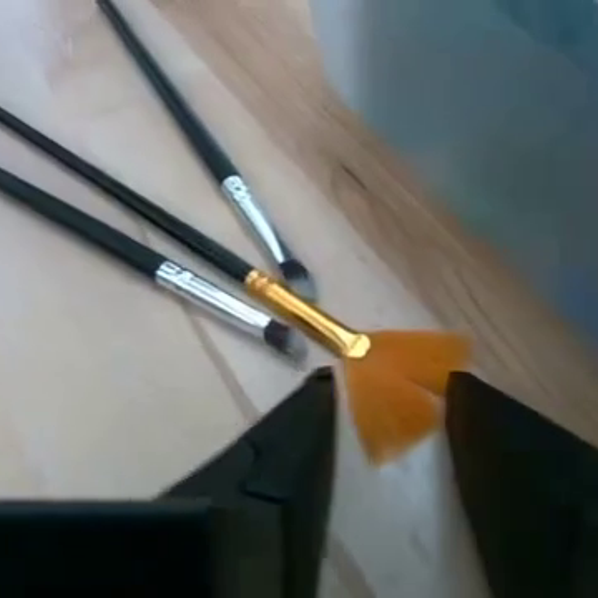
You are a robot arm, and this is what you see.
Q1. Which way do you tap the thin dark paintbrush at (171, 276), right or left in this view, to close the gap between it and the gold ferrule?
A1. right

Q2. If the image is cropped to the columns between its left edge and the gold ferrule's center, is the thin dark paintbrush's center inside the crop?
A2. yes

